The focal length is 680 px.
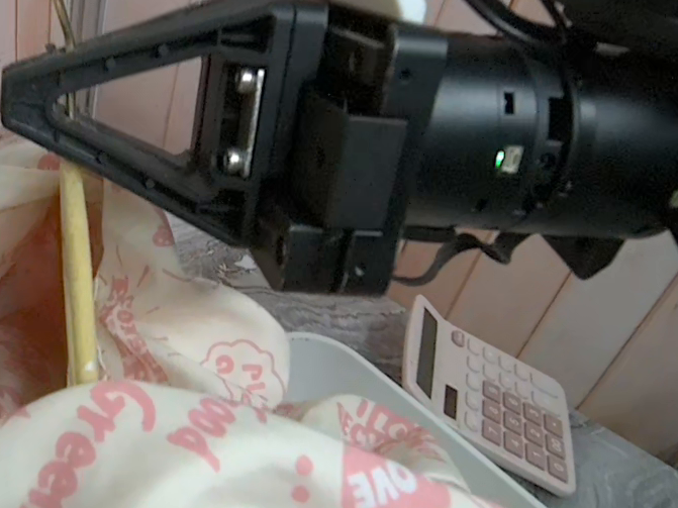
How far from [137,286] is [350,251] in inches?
3.48

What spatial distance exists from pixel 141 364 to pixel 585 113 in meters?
0.145

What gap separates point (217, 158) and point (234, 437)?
0.229 ft

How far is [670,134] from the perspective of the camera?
221 millimetres

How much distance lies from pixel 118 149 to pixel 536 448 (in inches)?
19.58

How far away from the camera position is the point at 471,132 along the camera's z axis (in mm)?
193

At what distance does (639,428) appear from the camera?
0.750 metres

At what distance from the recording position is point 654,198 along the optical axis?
8.88 inches

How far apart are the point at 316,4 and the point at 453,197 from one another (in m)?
0.062

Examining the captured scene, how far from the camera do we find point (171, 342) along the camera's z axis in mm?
224

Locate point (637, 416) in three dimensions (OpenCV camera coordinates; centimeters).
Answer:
(25.2, 13.5, 74.4)

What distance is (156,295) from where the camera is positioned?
0.761 ft

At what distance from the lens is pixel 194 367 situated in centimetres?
22.2

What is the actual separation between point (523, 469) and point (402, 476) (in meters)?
0.439

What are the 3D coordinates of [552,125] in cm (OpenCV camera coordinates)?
(5.4, -3.4, 21.1)

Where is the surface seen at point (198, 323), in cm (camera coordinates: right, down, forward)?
(-4.9, 2.3, 23.1)

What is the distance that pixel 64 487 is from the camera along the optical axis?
14.1 cm

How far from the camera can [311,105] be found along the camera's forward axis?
0.580ft
